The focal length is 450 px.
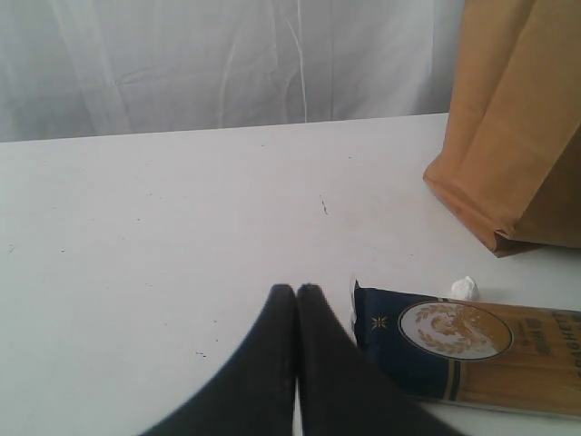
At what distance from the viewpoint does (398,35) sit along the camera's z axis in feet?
2.464

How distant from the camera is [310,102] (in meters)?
0.793

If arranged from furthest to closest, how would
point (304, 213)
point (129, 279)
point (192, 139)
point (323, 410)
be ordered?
point (192, 139) → point (304, 213) → point (129, 279) → point (323, 410)

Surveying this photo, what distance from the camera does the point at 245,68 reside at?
0.752m

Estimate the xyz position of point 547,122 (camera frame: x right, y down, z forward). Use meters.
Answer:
(0.194, -0.057, 0.340)

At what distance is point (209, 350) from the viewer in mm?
338

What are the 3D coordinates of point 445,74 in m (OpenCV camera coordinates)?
(0.273, -0.215, 0.789)

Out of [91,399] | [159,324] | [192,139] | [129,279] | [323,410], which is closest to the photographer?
[323,410]

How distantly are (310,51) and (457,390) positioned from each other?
59.7cm

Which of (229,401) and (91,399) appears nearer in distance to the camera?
(229,401)

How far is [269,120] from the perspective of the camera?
0.801 m

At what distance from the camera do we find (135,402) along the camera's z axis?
0.302 meters

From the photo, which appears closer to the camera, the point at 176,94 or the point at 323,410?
the point at 323,410

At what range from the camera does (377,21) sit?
2.415 feet

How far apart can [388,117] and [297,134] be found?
168 millimetres

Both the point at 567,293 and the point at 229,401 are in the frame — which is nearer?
the point at 229,401

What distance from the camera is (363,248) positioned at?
17.37 inches

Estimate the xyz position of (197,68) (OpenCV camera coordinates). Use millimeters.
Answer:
(-153, -213, 743)

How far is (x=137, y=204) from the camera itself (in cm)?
52.8

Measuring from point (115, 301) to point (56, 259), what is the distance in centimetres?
9.9

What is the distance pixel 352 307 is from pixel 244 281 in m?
0.112

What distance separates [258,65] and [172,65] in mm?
140

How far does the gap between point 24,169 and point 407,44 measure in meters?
0.620
